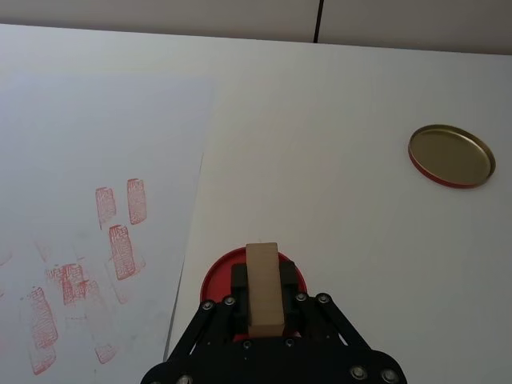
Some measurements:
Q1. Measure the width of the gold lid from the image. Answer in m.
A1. For the gold lid, the width is 0.065 metres.

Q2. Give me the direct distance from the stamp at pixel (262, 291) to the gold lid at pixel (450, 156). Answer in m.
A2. The estimated distance from the gold lid to the stamp is 0.191 metres.

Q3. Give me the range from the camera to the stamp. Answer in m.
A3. The stamp appears at a camera distance of 0.159 metres.

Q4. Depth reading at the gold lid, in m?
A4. Seen from the camera, the gold lid lies at a depth of 0.247 metres.

